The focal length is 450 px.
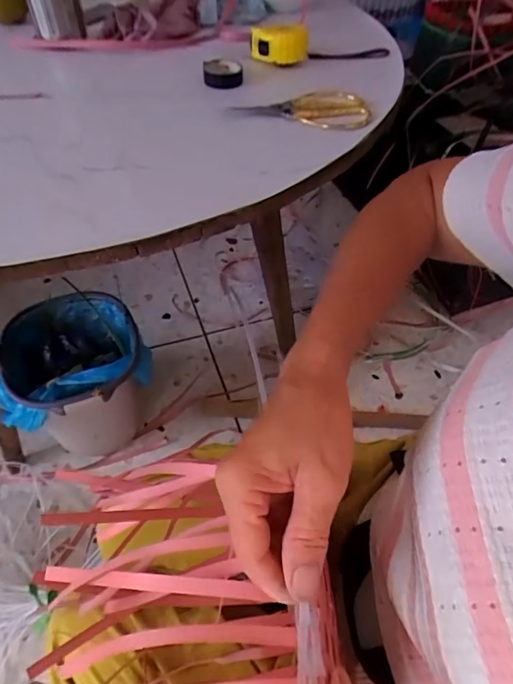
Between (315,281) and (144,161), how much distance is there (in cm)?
67.0

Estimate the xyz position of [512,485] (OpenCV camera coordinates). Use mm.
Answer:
(125, 70, 218)

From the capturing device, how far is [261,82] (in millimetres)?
633

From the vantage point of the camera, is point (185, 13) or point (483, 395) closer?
point (483, 395)

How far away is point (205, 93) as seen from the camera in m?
0.604

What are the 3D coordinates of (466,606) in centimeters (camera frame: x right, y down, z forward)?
(9.7, 12.2, 20.7)

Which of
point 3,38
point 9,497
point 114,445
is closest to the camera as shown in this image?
point 3,38

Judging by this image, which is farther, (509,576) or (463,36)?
(463,36)

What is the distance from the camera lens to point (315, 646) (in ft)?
0.830

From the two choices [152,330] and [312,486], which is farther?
[152,330]

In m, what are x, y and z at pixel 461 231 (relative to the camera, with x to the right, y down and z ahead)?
(0.150, -0.081, 0.329)

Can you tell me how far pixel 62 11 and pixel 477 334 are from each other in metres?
1.106

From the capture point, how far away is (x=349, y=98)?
0.570m

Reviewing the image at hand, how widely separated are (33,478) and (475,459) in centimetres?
86.7

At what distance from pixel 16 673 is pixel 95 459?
35.2 cm

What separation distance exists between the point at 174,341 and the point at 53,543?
514 mm

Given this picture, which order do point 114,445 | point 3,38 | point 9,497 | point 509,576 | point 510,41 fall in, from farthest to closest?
point 510,41, point 114,445, point 9,497, point 3,38, point 509,576

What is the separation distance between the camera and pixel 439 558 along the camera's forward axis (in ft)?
0.756

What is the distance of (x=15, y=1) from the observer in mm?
773

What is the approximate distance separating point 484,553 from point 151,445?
2.635 feet

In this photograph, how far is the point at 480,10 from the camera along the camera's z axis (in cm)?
103.8

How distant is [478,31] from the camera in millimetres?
1045

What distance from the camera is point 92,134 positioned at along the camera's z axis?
593 millimetres
